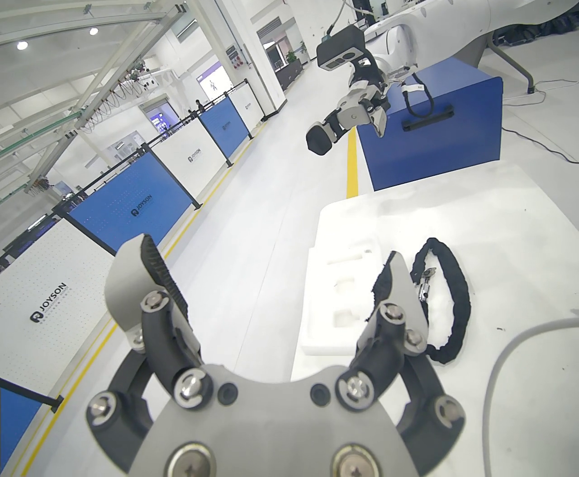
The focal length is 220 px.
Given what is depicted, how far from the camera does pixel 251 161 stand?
13.301ft

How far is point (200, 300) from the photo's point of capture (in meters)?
1.868

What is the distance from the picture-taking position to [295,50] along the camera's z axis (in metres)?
6.276

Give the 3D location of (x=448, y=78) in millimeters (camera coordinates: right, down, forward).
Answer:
(571, -549, 667)

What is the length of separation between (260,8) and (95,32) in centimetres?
430.5

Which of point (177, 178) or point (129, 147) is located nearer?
point (177, 178)

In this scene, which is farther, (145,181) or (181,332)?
(145,181)

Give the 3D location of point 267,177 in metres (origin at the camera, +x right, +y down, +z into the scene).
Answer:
(-0.136, -0.935, 3.090)

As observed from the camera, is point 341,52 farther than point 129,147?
No

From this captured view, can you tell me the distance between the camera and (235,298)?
1660 millimetres

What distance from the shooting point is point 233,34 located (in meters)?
4.898

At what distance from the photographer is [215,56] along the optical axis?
5.583 metres

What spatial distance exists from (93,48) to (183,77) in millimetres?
2155

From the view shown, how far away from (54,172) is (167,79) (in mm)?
3924

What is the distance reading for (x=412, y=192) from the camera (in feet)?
2.254

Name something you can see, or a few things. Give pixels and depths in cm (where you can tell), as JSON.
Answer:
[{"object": "blue box", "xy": [434, 127], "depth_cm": 64.6}, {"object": "chain", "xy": [453, 289]}]

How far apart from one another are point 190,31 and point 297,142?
520.0 cm

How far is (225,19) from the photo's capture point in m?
4.685
